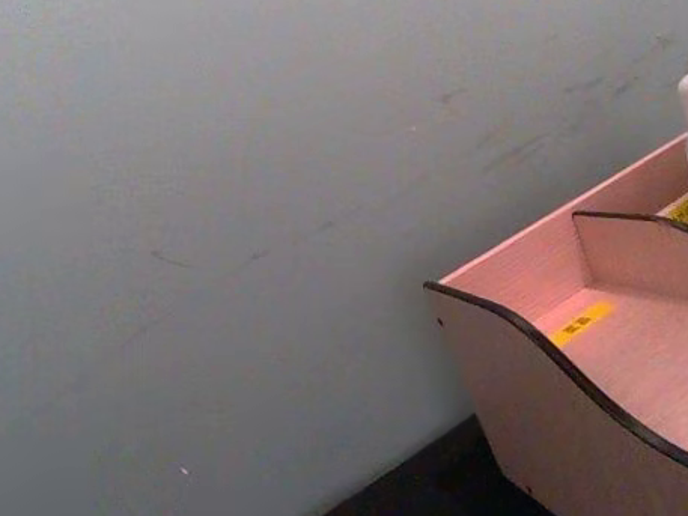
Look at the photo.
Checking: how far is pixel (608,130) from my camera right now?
About 43.0 cm.
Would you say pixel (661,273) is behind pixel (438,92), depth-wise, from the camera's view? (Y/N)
N.
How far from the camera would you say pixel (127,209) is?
About 35.9 cm.
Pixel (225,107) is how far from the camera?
About 35.3 cm.
